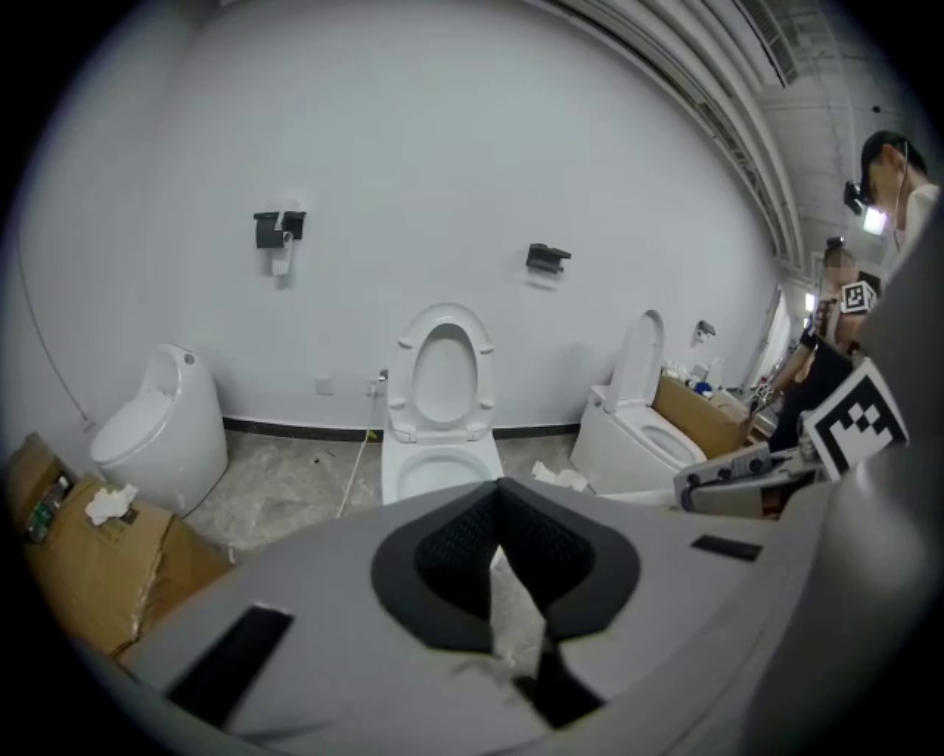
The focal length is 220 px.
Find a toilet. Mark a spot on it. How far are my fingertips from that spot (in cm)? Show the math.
Where the fingertips would meet: pixel (501, 474), depth ≈ 11.0 cm
Toilet: pixel (438, 445), depth ≈ 72.0 cm
Forward = object depth − fingertip depth = 72.0 − 11.0 = 61.0 cm
Right of the fingertips ≈ -16.9 cm
Down from the fingertips ≈ 19.2 cm
Straight-line distance = √(forward² + right² + down²) = √(61.0² + (-16.9)² + 19.2²) = 66.1 cm
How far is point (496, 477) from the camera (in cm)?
63.7
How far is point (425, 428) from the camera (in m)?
0.709
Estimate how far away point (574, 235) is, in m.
0.929
